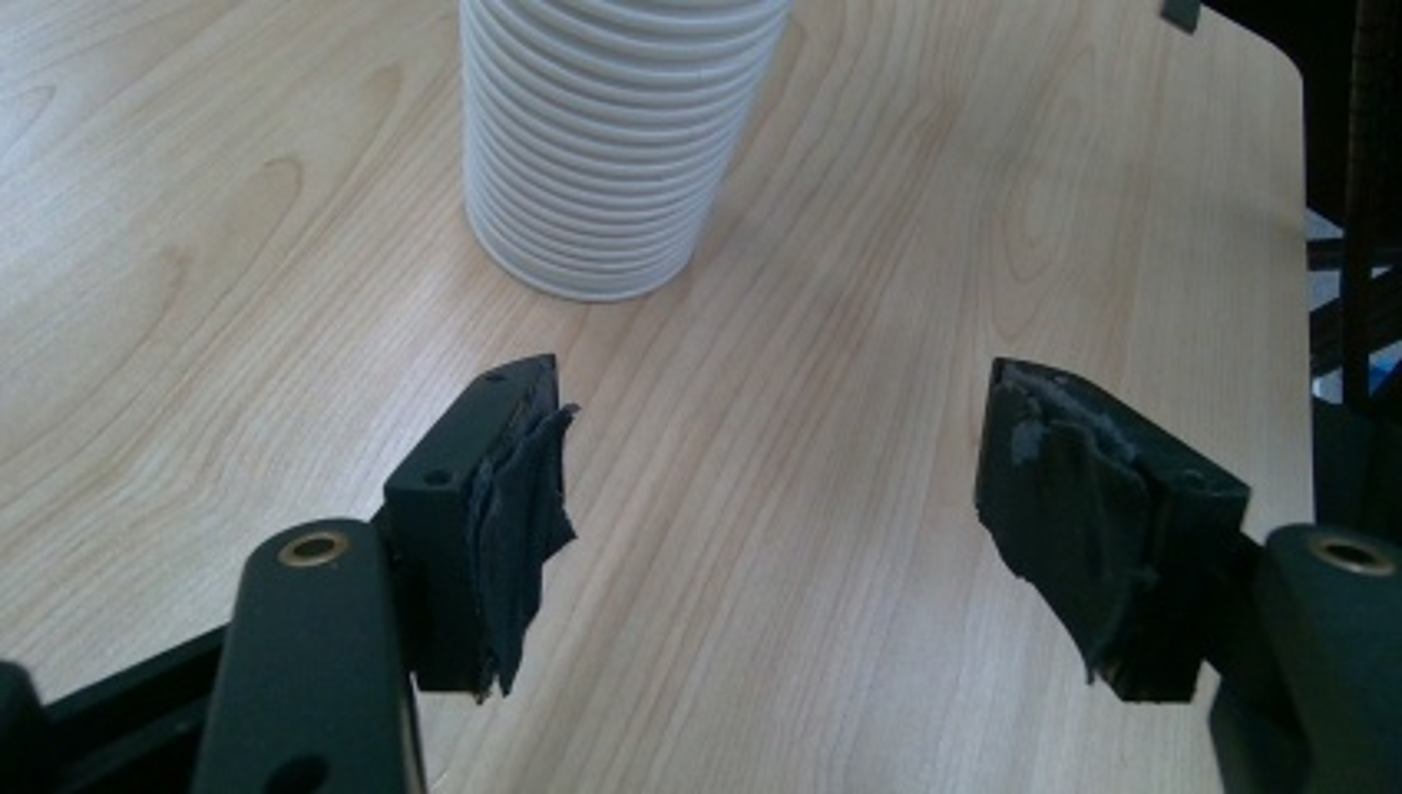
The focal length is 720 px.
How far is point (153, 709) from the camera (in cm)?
6.1
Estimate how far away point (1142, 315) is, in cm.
27.1
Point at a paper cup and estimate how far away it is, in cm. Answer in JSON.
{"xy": [610, 87], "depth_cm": 14.4}
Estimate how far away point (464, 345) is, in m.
0.20
